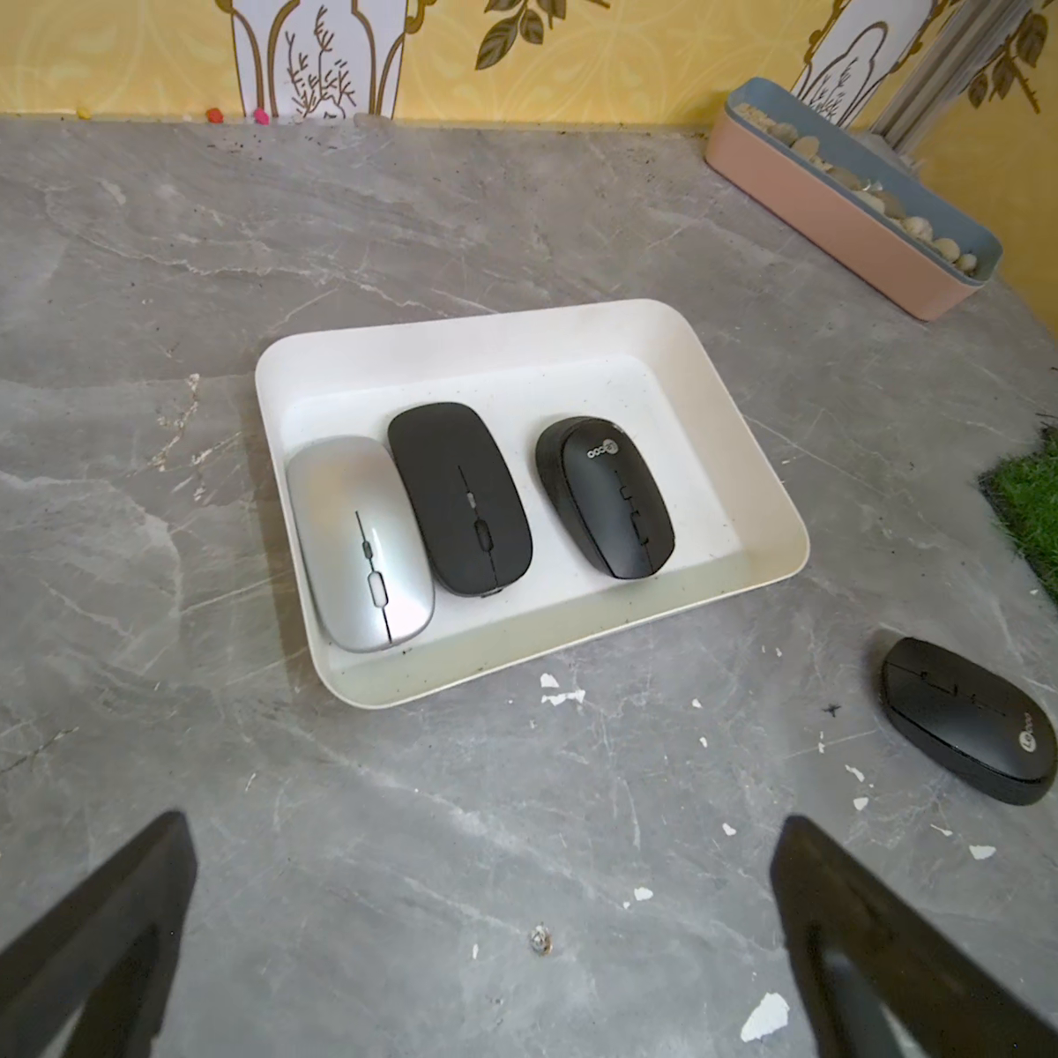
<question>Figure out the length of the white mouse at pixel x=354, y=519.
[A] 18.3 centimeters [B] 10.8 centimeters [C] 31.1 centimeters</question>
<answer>B</answer>
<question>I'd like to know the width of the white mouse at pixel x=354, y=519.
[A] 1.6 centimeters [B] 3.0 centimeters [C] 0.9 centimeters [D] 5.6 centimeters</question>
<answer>D</answer>
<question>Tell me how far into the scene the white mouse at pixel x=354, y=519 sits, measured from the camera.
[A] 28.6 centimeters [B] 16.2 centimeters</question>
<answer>A</answer>
